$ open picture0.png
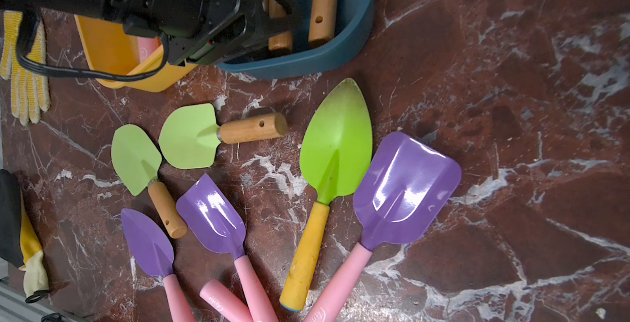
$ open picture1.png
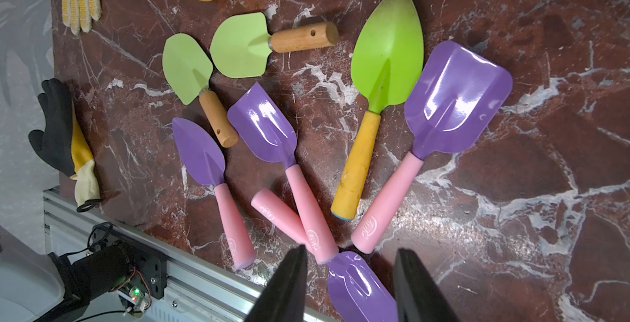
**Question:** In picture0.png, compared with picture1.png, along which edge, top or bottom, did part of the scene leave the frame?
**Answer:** bottom

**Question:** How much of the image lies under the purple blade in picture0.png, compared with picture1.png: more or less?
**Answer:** less

